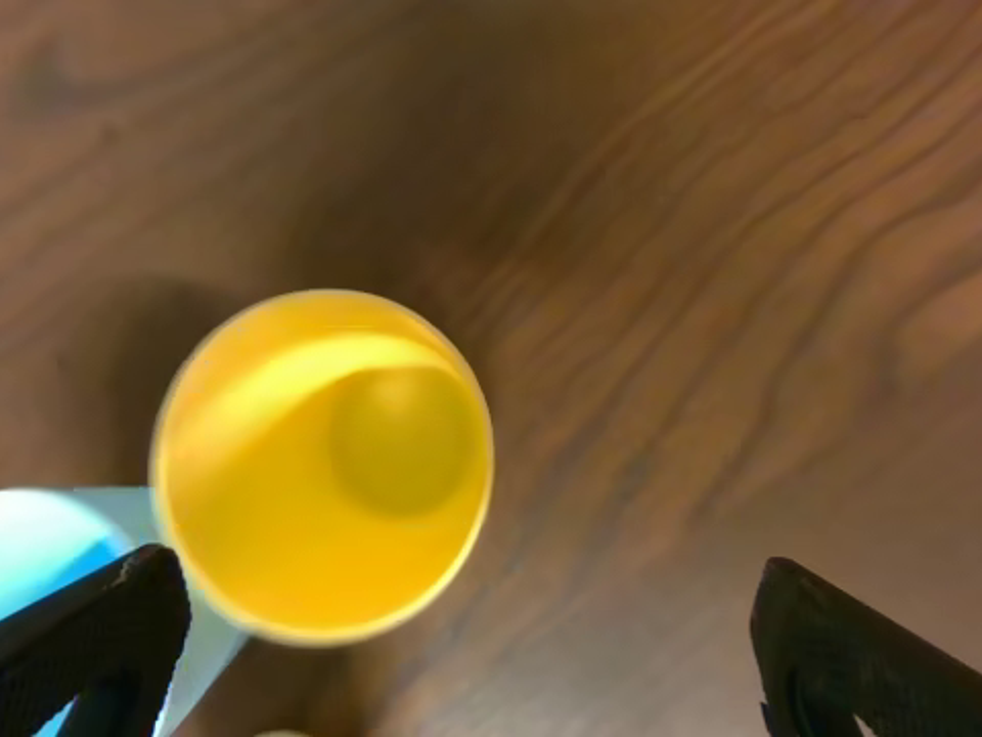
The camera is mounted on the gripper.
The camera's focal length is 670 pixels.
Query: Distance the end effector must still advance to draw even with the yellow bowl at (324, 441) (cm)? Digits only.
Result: 12.1
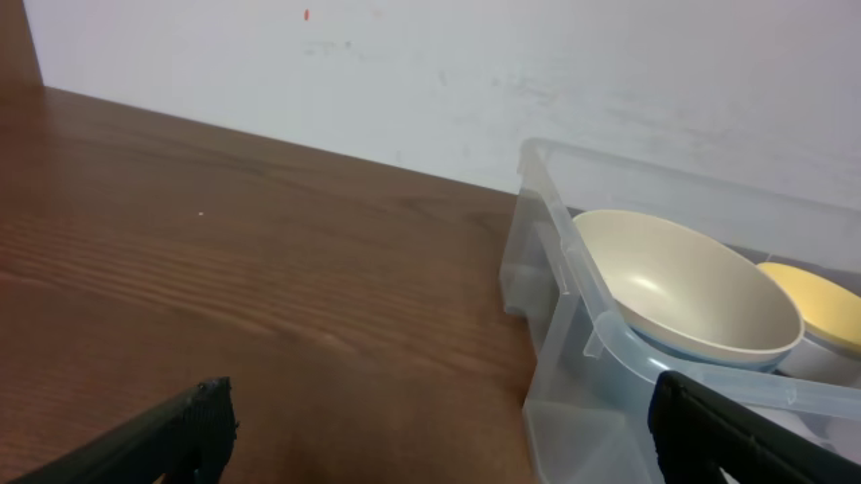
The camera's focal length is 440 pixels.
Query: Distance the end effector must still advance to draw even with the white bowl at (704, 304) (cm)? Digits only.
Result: 23.6
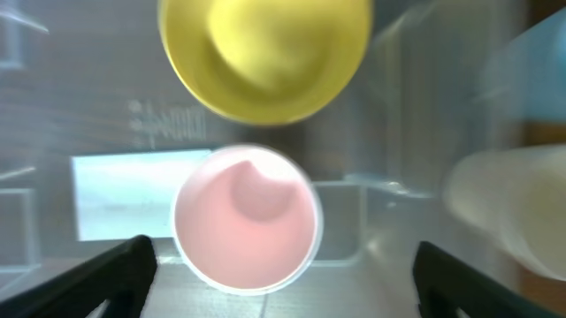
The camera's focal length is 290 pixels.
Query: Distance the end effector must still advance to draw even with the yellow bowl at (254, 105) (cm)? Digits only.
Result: 12.2
